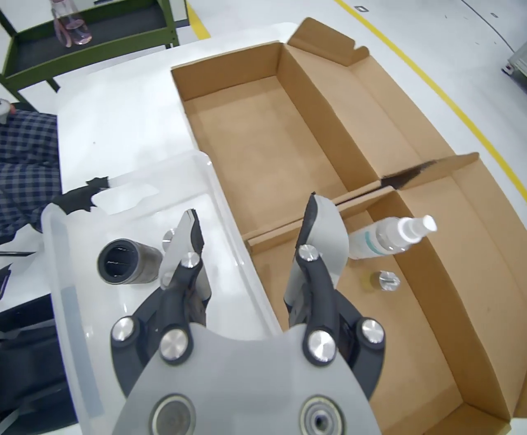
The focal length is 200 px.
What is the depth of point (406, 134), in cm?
38.5
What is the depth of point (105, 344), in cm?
25.1
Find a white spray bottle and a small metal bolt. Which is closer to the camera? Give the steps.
White spray bottle: pixel (390, 236), depth ≈ 19.6 cm
Small metal bolt: pixel (372, 330), depth ≈ 6.7 cm
Compare the depths: 6.7 < 19.6
Answer: small metal bolt
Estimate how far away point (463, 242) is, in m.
0.261
